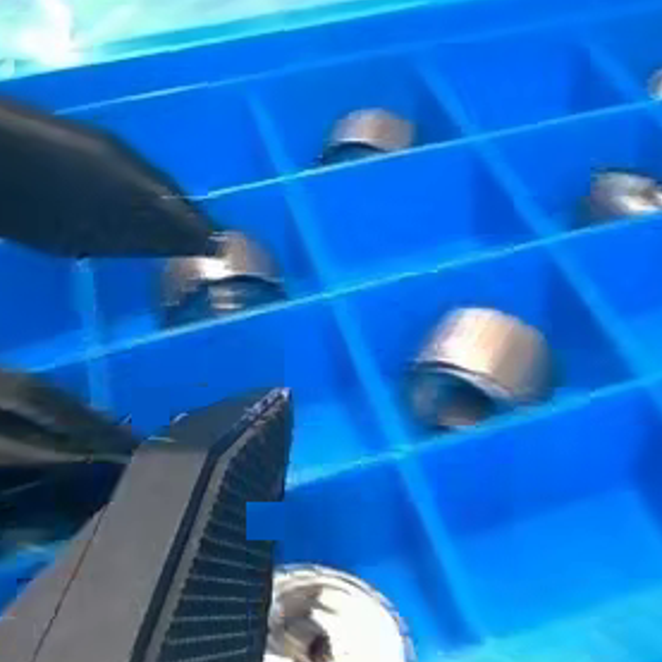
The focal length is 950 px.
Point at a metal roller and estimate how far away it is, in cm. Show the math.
Location: (481, 369)
Endpoints: (412, 369), (550, 369)
Apparent size = 550 - 412 = 138 px
Physical size ~ 3.3 cm
Distance from the camera = focal length * physical size / apparent size = 950 * 3.3 / 138 = 22.7 cm
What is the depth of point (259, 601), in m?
0.085
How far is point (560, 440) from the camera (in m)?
0.201
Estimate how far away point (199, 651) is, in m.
0.070
